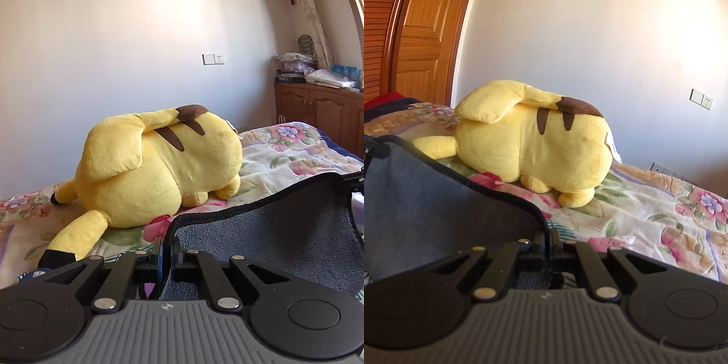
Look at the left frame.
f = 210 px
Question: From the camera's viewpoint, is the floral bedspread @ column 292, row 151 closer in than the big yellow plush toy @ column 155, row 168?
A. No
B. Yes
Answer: A

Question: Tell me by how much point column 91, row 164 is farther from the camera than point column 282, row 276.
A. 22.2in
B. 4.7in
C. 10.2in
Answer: C

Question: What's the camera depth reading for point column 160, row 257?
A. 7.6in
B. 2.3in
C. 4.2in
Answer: C

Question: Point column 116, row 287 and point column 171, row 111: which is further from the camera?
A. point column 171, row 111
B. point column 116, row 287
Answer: A

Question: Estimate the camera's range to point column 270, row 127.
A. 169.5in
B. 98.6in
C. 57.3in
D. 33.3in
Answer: D

